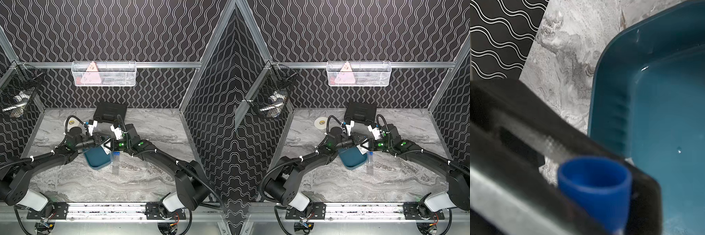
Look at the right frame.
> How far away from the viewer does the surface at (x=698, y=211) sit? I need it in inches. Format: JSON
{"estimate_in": 8.8}
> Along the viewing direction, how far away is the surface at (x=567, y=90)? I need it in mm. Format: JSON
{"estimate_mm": 438}
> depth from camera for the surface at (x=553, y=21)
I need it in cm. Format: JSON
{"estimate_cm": 54.2}
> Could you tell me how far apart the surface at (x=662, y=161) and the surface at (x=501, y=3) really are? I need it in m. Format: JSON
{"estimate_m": 0.547}
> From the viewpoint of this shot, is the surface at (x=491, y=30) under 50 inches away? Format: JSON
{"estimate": true}
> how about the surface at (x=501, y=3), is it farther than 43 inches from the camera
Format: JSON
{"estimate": false}
